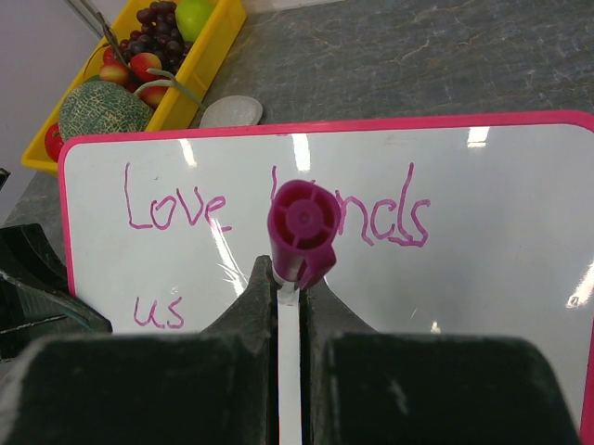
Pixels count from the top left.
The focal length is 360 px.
camera proximity the spot at pixel (115,295) vs the spot at pixel (342,204)	The spot at pixel (342,204)
depth at the spot at pixel (244,160)	0.215 m
farther from lens, the spot at pixel (107,177) or the spot at pixel (554,27)	The spot at pixel (554,27)
further back: the spot at pixel (41,300) or the spot at pixel (436,70)	The spot at pixel (436,70)
distance between the spot at pixel (554,27) and the spot at pixel (436,70)	0.122 m
